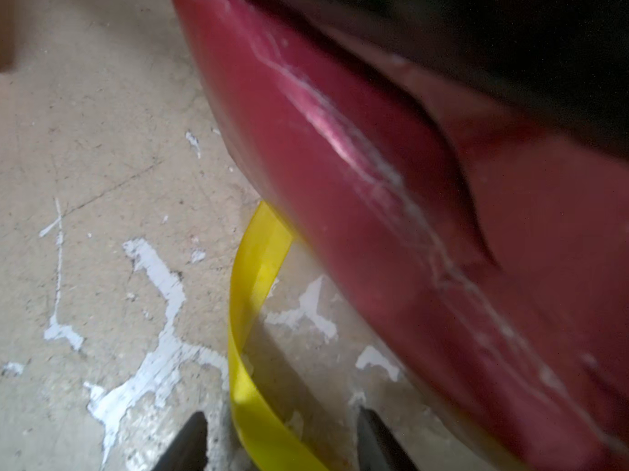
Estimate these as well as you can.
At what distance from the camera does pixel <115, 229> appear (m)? The depth is 0.118 m.
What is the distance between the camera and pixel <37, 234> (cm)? The camera is 11.4 cm from pixel <37, 234>.
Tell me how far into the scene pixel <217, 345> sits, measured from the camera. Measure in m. Depth: 0.112 m.
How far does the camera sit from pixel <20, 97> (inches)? Roughly 5.0 in from the viewpoint.
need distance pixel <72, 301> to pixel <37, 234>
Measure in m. About 0.032 m.
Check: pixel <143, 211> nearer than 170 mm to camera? yep
